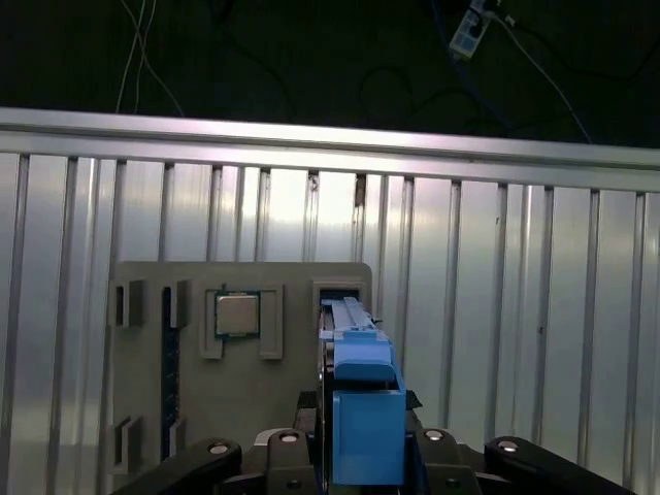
[request] Checking: how far is the square metal-capped chip located at (235, 315) from my camera right now? A rough figure will do.
[reply] The square metal-capped chip located at (235, 315) lies at roughly 0.32m from the camera.
[request] Need depth of the blue plastic bracket located at (363, 414) from the camera. A rough figure will do.
[reply] The photo places the blue plastic bracket located at (363, 414) at a depth of 0.12m.
[request] Find how much deeper the spot at (651, 104) is than the spot at (42, 199) in this image. A rough figure will do.
[reply] The spot at (651, 104) is more remote from the camera than the spot at (42, 199) by 0.87m.
[request] Where along the depth axis is the spot at (631, 208), counting from the camera? A rough figure will do.
[reply] The range from the camera to the spot at (631, 208) is 0.35m.
[request] How far back from the lens is the spot at (569, 301)? A rough figure will do.
[reply] Measured from the camera, the spot at (569, 301) is 0.34m away.
